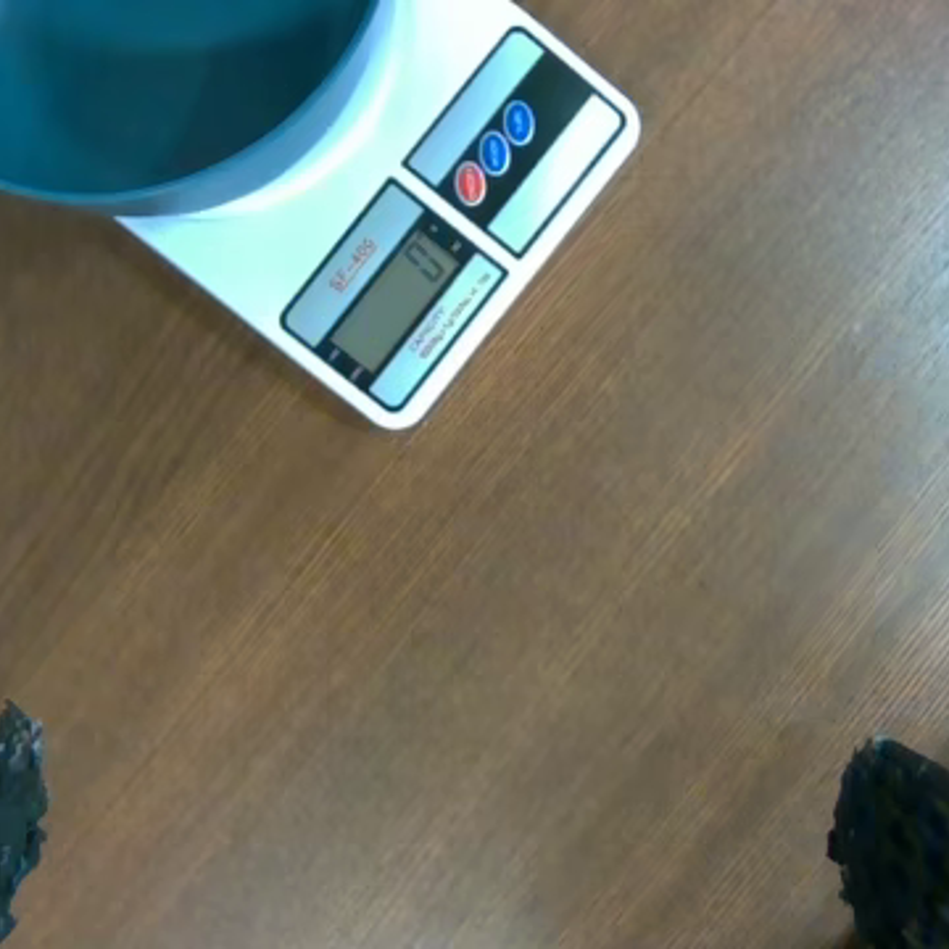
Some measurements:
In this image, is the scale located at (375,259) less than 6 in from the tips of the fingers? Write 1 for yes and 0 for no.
0

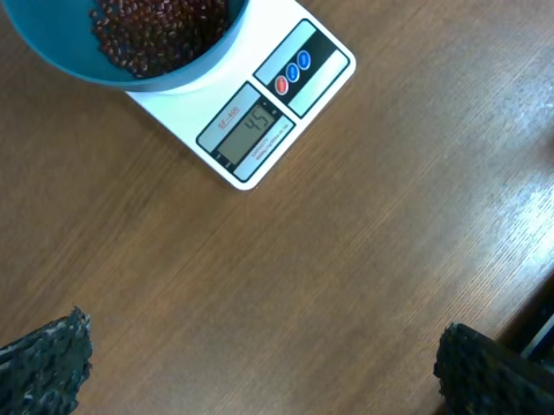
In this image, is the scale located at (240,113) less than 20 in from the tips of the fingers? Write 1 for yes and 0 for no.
1

